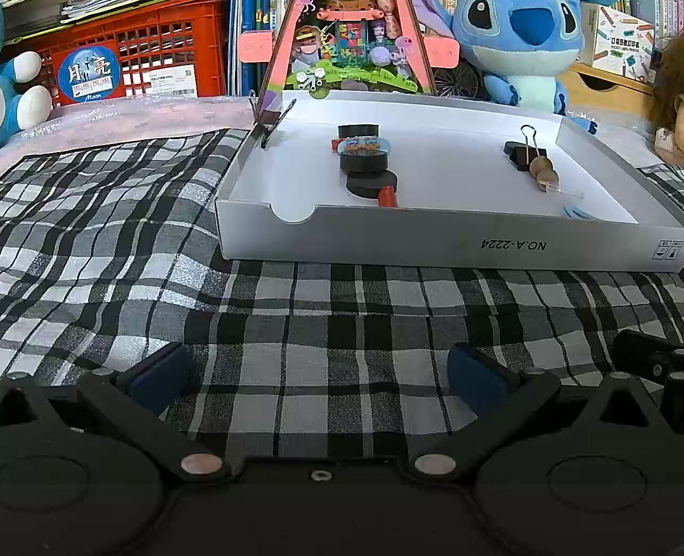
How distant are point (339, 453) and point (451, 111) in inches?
12.90

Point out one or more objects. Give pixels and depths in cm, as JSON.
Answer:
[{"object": "white tray", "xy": [457, 250], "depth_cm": 18.6}, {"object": "checked cloth", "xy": [110, 247], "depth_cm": 19.2}]

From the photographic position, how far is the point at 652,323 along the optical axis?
16.6cm

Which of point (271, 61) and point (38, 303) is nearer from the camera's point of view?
point (38, 303)

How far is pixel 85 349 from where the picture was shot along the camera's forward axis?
0.142 m

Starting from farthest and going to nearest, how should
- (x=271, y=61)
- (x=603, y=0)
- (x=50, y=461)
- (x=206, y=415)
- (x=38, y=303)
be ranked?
(x=603, y=0) > (x=271, y=61) > (x=38, y=303) > (x=206, y=415) > (x=50, y=461)

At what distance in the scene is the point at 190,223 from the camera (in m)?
0.203

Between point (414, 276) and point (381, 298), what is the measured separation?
23mm

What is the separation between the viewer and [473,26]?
32.2 centimetres

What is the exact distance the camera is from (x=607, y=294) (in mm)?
182

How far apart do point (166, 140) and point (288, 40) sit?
144 millimetres

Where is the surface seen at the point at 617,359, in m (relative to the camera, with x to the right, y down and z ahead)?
(0.123, 0.038, 0.144)

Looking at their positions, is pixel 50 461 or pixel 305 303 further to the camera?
pixel 305 303

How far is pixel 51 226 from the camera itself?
0.673 ft

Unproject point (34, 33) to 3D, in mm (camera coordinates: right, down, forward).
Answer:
(-380, -298, 311)

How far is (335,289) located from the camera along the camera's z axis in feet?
0.600

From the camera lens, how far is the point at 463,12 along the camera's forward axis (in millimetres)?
324

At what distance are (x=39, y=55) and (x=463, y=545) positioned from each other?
601mm
